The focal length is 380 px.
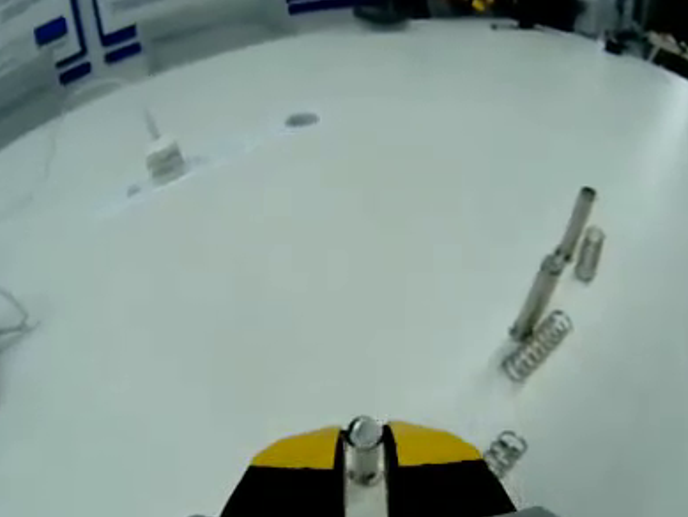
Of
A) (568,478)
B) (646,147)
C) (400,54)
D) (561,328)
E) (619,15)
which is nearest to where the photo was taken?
(568,478)

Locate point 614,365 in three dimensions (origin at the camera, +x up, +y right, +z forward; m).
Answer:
(-0.064, 0.160, 0.174)

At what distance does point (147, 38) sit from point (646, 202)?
101.5cm

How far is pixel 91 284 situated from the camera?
246mm

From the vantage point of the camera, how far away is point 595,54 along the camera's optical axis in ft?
2.935

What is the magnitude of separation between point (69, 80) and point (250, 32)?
49.55 inches

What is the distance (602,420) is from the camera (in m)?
0.152

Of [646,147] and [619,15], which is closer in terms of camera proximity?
[646,147]

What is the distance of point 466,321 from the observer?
0.209 meters

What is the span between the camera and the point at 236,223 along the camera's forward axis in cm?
28.8

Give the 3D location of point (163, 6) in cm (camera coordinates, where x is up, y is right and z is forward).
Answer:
(128.6, -93.8, 144.3)

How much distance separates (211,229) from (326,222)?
0.304 feet

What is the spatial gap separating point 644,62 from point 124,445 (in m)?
1.773

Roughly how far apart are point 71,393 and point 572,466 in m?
0.285

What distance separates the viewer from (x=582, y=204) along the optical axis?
207 millimetres

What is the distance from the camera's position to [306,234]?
27.4cm

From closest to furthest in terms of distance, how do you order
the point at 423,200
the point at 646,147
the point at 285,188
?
the point at 423,200 < the point at 285,188 < the point at 646,147

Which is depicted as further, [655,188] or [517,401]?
[655,188]

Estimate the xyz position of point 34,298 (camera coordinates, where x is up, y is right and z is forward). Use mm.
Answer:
(-35, -263, 237)

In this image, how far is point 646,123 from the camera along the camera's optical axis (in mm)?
455

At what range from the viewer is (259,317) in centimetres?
22.0

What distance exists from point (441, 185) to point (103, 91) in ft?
6.358

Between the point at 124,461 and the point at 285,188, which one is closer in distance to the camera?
the point at 124,461
